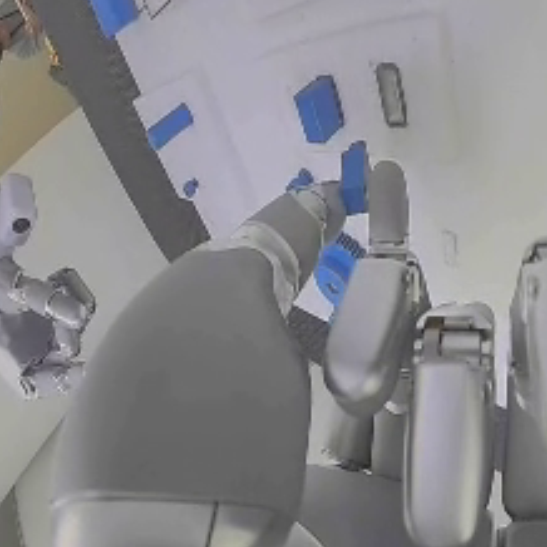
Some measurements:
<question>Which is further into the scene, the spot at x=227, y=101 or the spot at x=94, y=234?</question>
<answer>The spot at x=94, y=234 is the more distant one.</answer>
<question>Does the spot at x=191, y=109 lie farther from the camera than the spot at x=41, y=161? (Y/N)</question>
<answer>N.</answer>
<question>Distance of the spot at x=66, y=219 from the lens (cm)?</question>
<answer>The depth is 123.5 cm.</answer>
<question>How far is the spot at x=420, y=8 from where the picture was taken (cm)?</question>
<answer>Approximately 10.4 cm.</answer>
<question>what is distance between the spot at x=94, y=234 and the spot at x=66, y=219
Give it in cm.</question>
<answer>roughly 12.7 cm</answer>
